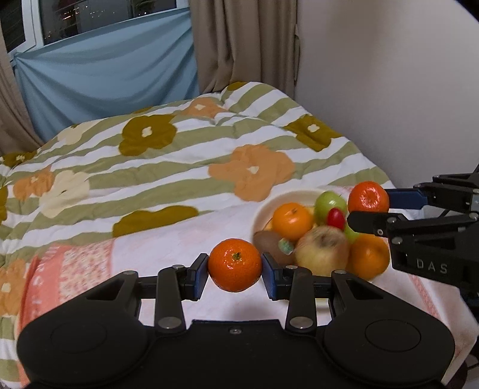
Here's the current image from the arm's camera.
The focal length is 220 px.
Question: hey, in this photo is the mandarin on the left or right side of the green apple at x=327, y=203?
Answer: left

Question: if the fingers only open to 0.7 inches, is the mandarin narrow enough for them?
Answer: nope

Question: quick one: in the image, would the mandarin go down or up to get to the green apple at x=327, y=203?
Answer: up

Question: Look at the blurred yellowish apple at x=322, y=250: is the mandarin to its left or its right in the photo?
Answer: left

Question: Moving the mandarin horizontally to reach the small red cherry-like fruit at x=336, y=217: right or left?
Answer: right

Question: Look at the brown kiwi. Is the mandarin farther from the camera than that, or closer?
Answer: closer

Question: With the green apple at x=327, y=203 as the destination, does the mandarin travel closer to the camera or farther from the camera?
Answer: farther

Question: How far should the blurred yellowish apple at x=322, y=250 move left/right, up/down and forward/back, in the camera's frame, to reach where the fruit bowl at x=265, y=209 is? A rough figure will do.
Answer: left: 2 inches / up: 2 inches / forward: 4 inches

